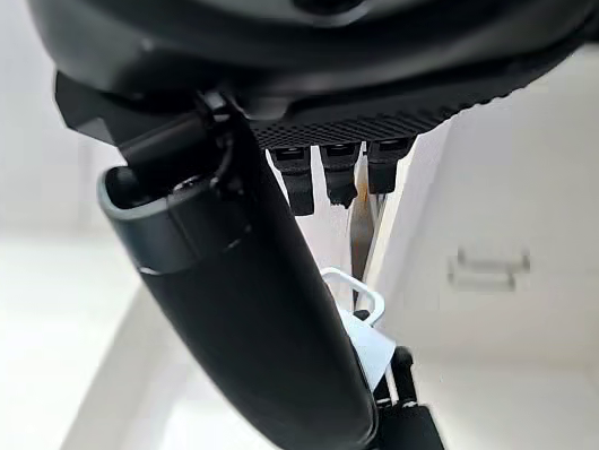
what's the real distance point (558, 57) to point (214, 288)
0.073 meters

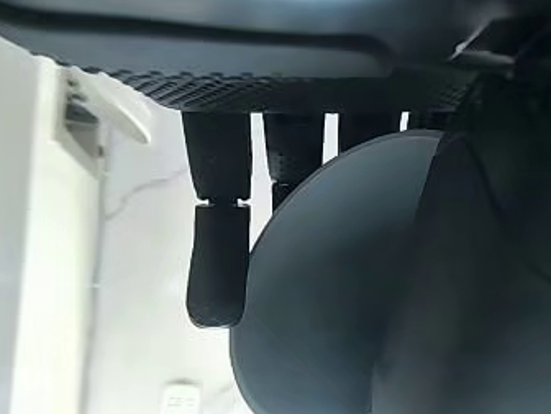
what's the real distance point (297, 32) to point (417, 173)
0.062 meters

